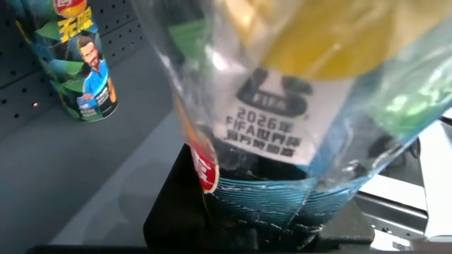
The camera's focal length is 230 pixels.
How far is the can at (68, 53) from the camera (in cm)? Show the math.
Real size ≈ 6.6 cm
Opposite edges: (42, 64), (100, 41)
Apparent size = √((100 - 42)² + (64 - 41)²) = 62 px
Depth = focal length × real size / apparent size = 230 × 6.6 / 62 = 24.5 cm
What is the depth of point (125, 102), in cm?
35.1
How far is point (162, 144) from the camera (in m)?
0.31
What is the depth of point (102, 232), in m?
0.22
